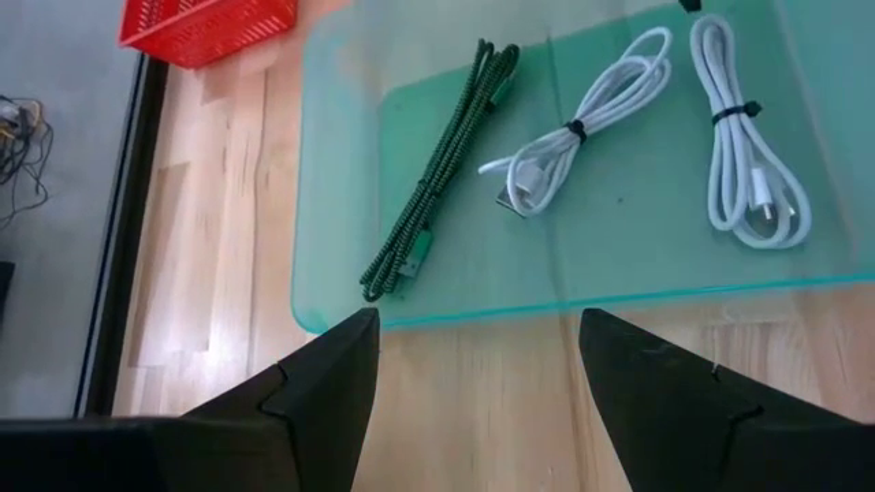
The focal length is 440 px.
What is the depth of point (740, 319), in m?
0.196
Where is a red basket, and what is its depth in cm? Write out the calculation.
Location: (189, 32)
Edges: (120, 34), (278, 34)
Size in pixels = 278 - 120 = 158 px
Real size: about 13.1 cm
Depth = focal length * real size / size in pixels = 440 * 13.1 / 158 = 36.5 cm
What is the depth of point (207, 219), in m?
0.352
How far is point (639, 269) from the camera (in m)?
0.218
